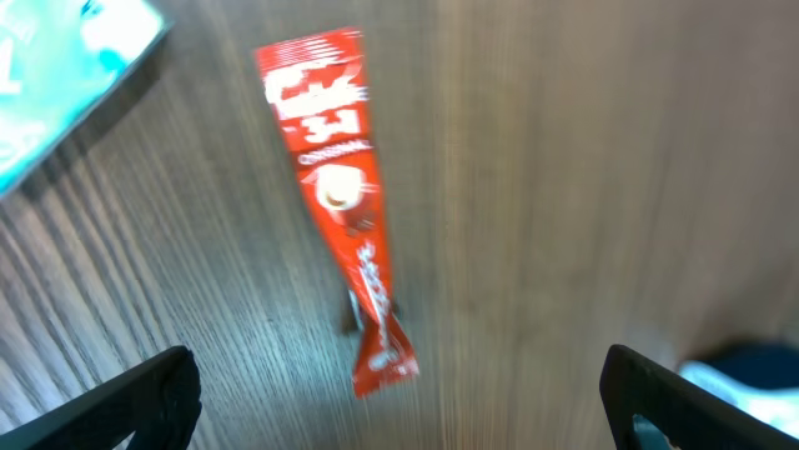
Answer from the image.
- Left or right: where is the sachet @ (x=343, y=188) relative to the jaws?
= left
- do i go right to grab the teal packet @ (x=63, y=75)? Write 1 for yes and 0 for no.
= 0
- Compute the distance along the gripper's forward axis from the finger tips to the teal packet @ (x=63, y=75). I need it in centimetres. Number only.
= 3.3
- Along the tool's pointing axis, how far past the tip is the sachet @ (x=343, y=188) (centimetres)? Number only.
= 8.3
